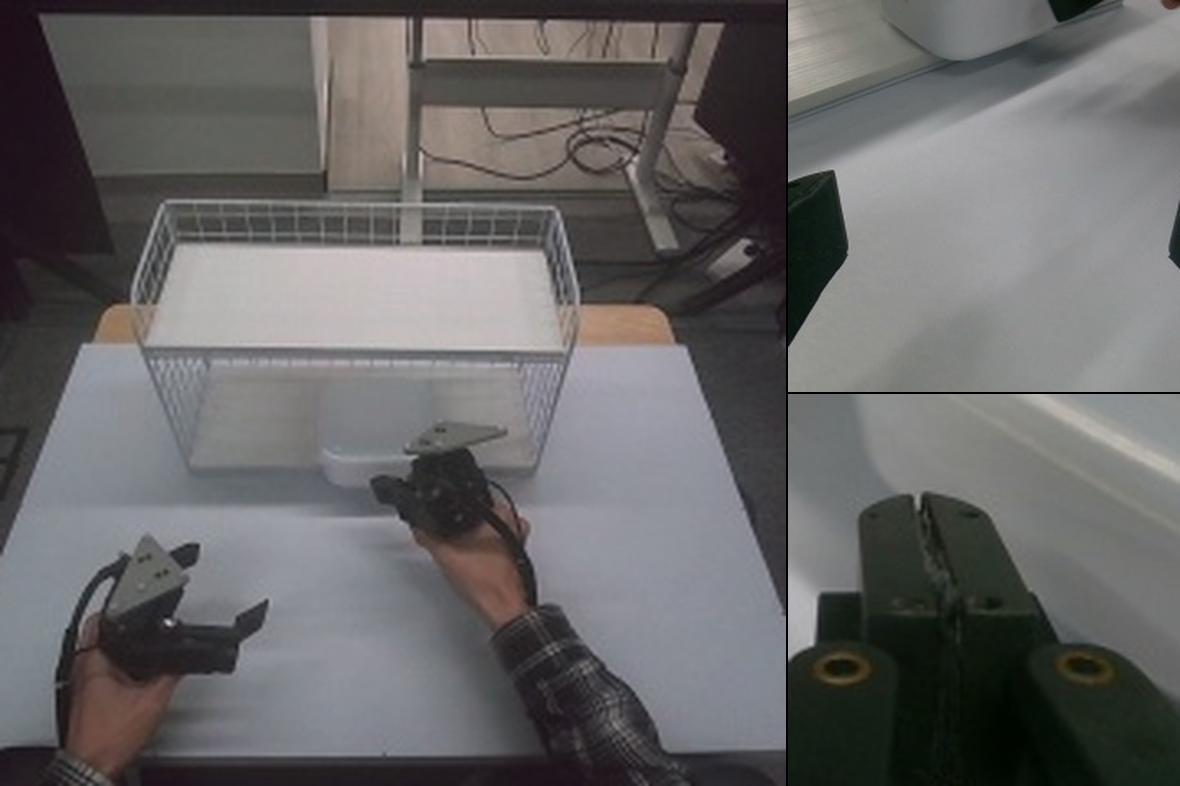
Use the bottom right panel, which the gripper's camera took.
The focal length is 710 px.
Measured from the camera, the farther of point (932,590) and point (1071,580) is point (1071,580).
Of the two, point (1103,716) and point (799,441), the one nearest the camera is point (1103,716).
The distance of point (932,590) from point (1071,580) is about 8 cm.
The camera depth at point (860,664) is 7 cm.
The distance from the camera to point (812,528) is 18 cm.
The real-world distance between point (1103,716) and point (799,441) is approximately 15 cm.
Looking through the camera, point (1103,680) is about 8 cm away.
